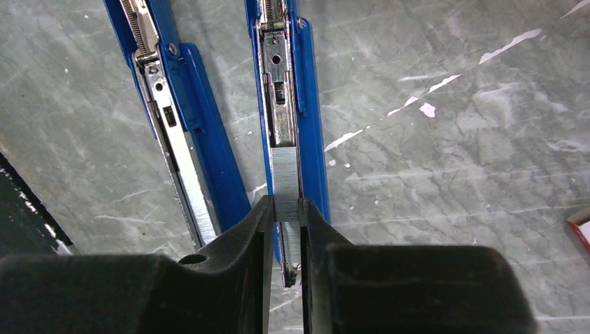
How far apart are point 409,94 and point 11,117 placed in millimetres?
253

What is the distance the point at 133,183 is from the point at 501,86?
0.226m

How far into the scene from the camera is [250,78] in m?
0.172

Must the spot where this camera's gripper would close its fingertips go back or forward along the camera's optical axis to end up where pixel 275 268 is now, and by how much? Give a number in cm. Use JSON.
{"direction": "forward", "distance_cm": 5.2}

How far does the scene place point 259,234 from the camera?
9.4cm

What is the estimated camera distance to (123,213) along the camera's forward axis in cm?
20.6

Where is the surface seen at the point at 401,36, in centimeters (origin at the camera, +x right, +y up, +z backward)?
(5.3, 6.7, -15.7)

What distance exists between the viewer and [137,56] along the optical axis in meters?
0.150

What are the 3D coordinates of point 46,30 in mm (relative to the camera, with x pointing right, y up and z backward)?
(-153, 81, -180)

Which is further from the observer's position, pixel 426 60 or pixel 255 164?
pixel 255 164

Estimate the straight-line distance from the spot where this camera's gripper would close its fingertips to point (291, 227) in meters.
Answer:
0.015

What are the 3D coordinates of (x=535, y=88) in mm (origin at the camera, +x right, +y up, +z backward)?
(122, 40, -155)

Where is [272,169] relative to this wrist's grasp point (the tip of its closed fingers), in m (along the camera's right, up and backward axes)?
(-0.008, 0.017, 0.000)

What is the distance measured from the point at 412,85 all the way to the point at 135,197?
0.614ft

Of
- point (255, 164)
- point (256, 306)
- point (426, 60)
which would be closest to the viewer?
point (256, 306)

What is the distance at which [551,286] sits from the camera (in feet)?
0.594

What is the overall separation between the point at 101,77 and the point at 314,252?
18.0cm

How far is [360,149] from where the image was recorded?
0.175m

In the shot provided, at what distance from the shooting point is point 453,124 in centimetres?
16.5

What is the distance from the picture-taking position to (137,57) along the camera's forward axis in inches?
5.90

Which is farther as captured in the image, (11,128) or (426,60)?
(11,128)

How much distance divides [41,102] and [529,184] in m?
0.301

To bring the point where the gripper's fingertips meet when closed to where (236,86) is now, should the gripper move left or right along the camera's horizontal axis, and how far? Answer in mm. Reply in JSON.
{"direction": "left", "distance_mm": 31}

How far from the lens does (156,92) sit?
154 millimetres

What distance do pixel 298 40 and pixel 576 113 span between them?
149 millimetres

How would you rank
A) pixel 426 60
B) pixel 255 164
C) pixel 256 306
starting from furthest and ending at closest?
pixel 255 164, pixel 426 60, pixel 256 306
